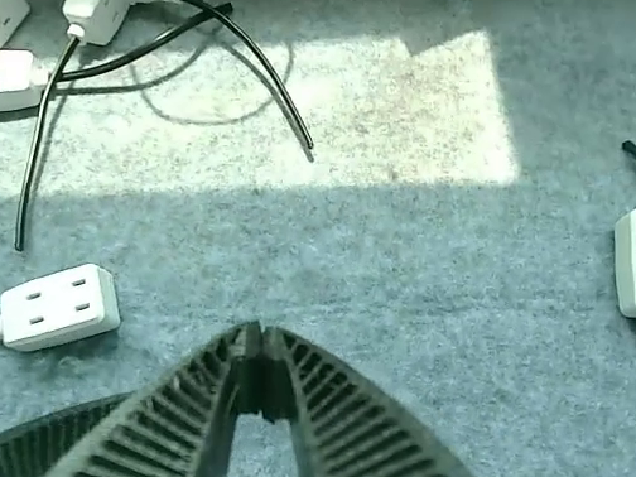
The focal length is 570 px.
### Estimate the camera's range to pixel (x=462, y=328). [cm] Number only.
27.9

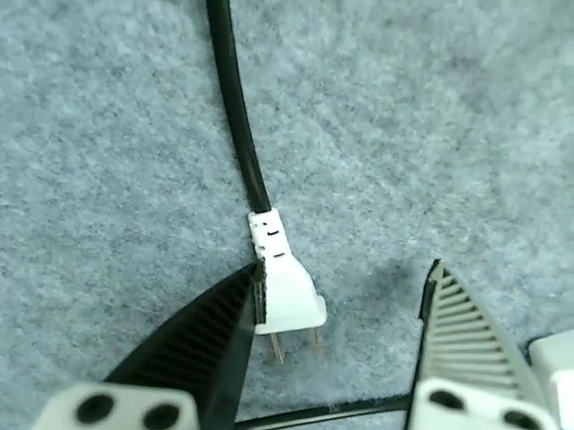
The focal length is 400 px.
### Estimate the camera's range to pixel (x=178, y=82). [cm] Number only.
11.1

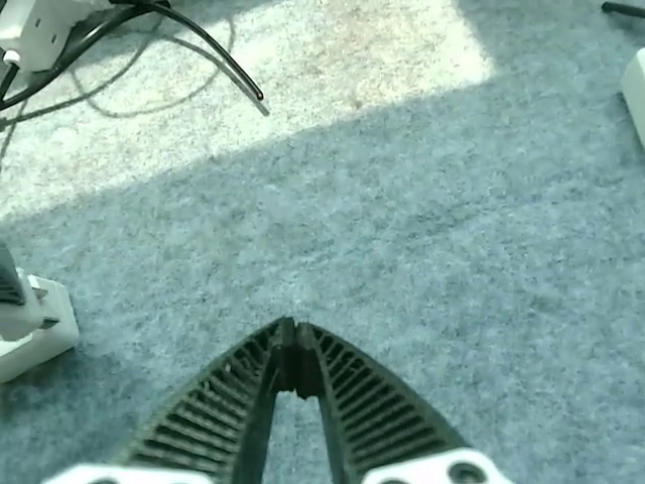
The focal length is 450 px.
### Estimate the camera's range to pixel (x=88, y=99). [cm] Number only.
25.3

